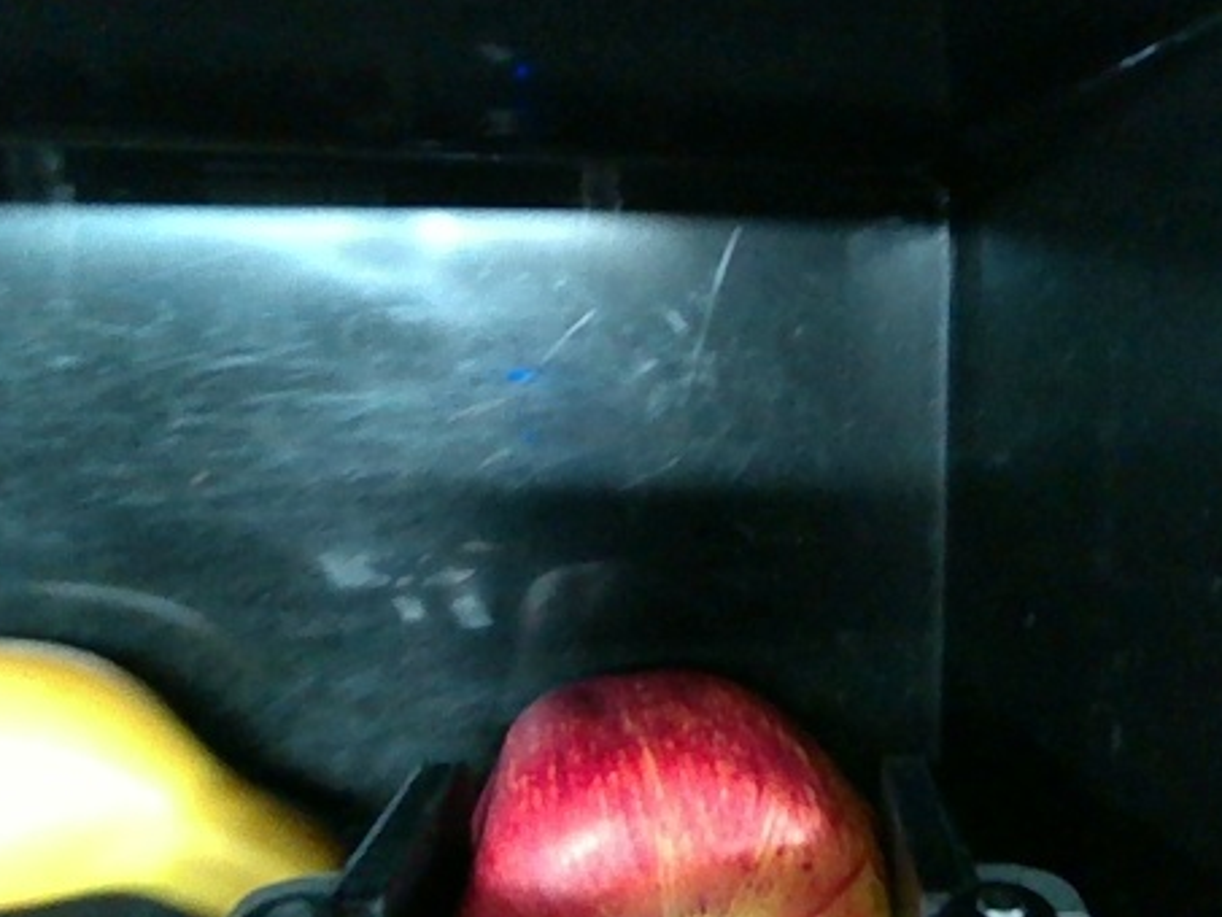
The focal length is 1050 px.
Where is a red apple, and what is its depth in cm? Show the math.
Location: (675, 888)
Edges: (473, 860), (880, 860)
Span in pixels = 880 - 473 = 407 px
Physical span ≈ 5.3 cm
Distance = focal length · physical span / span in pixels = 1050 · 5.3 / 407 = 13.7 cm
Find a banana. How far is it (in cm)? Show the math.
Location: (36, 778)
Edges: (105, 662), (105, 891)
Span in pixels = 891 - 662 = 229 px
Physical span ≈ 3.3 cm
Distance = focal length · physical span / span in pixels = 1050 · 3.3 / 229 = 15.1 cm
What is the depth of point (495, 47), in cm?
13.0
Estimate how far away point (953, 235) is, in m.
0.196
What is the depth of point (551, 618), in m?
0.189
